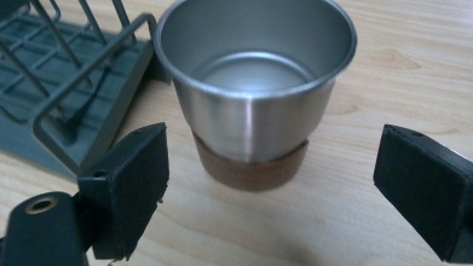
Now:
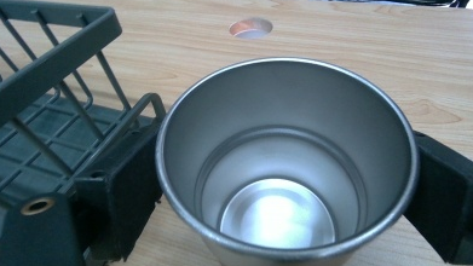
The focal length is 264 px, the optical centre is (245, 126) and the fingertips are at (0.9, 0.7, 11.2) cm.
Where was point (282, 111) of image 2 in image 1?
[261, 31]
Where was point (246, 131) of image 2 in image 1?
[230, 52]
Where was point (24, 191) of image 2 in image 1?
[26, 96]
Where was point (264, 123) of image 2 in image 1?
[245, 47]
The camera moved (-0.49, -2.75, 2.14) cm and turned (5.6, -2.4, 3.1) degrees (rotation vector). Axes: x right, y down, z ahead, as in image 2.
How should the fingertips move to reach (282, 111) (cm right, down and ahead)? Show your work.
Match in image 1: (261, 31)
Lens distortion: small
With the camera's turn undone = (261, 31) rotated by (-5.6, 2.4, -3.1) degrees = (267, 58)
Disparity in y = 58 - 111 = -53 px
Pixels from centre = 58 - 126 = -68 px
Depth = (focal length * move down - pixels from centre * move ahead) / disparity = (264 * (-2.75) - (-68) * 2.14) / (-53) = (-726 - (-145.52)) / (-53) = -580.48 / (-53) = 11.0 cm
Right of the camera = (x - centre x) * depth / focal length = (282 - 245) * 11.0 / 264 = 1.5 cm
Down from the camera = (y - centre y) * depth / focal length = (111 - 126) * 11.0 / 264 = -0.6 cm
Offset = (right, down, depth) - fingertips = (1.5, -0.6, 11.0) - (0.9, 0.7, 11.2) = (0.6, -1.3, -0.2) cm
Would the fingertips close on that exact spot? maybe
